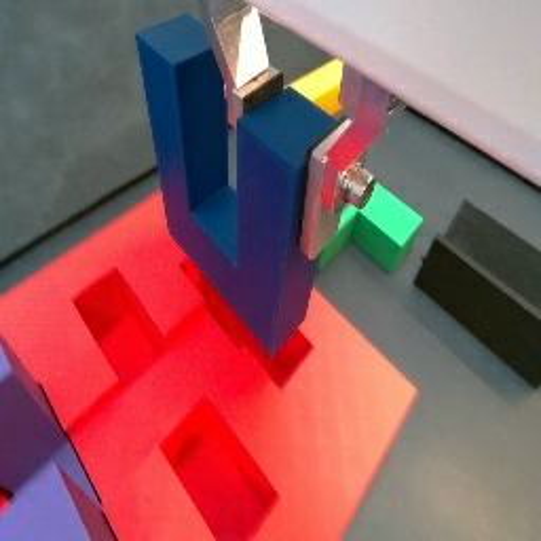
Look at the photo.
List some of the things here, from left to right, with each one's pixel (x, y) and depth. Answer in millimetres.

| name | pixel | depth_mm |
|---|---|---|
| purple block | [32, 438] | 168 |
| purple block | [49, 508] | 117 |
| red board with slots | [180, 423] | 202 |
| yellow block | [322, 85] | 444 |
| green block | [385, 229] | 321 |
| black block | [482, 273] | 275 |

